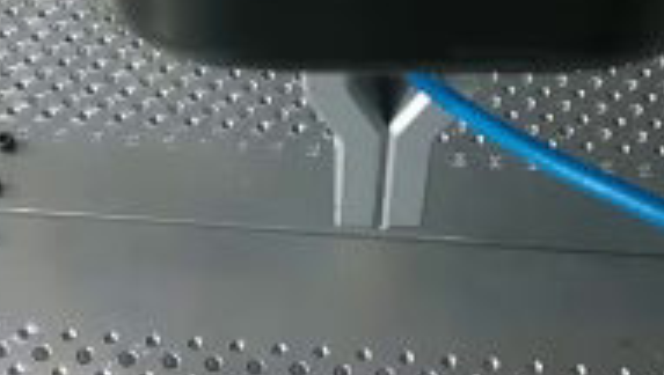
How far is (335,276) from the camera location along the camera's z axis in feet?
1.73

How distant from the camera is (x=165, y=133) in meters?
0.58

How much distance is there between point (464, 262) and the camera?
1.754 ft

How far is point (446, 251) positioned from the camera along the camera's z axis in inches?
21.19

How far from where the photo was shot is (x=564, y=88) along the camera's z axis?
61.5cm

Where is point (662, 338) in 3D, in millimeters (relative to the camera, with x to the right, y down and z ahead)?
(158, 72, 513)

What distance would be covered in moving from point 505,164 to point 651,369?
134 millimetres

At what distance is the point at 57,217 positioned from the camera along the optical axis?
54.1cm

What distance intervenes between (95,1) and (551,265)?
31.7 centimetres

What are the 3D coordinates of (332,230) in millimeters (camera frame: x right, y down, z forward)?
(0, 22, 543)

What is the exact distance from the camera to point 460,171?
22.49 inches

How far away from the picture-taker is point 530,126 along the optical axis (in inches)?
23.46

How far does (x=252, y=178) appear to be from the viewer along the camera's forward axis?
563mm

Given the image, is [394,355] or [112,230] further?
[112,230]

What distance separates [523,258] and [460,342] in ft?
0.20

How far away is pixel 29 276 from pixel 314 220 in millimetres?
145

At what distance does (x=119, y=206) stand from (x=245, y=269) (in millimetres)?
76

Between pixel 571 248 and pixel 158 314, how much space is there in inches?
8.31

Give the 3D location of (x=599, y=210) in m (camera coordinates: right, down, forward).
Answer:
(0.140, 0.012, 0.560)
